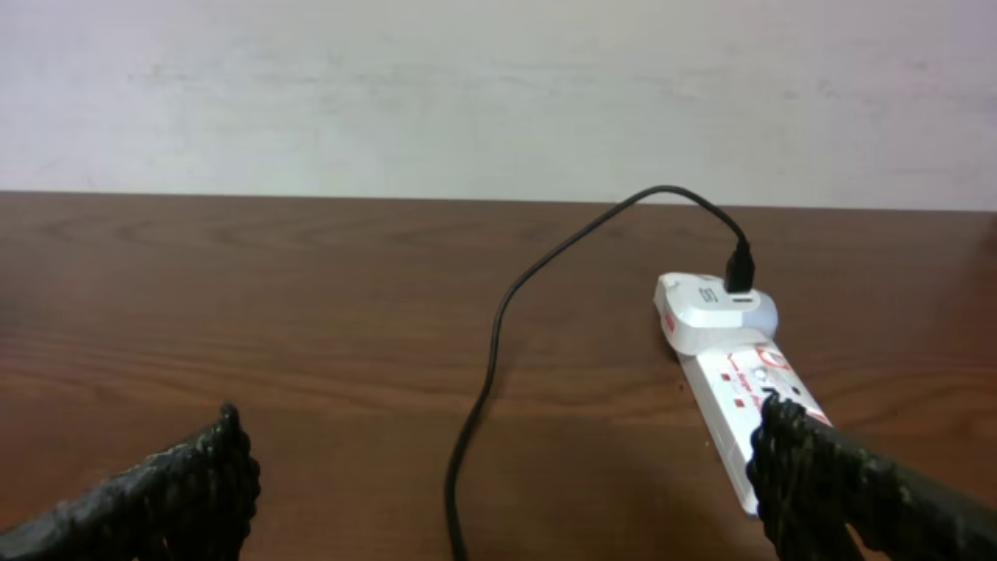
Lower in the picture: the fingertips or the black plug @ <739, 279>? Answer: The fingertips
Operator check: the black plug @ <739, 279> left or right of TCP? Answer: Right
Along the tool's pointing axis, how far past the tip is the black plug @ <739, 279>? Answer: 0.234 m
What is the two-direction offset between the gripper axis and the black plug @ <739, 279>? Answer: 0.162 m to the right, 0.069 m down
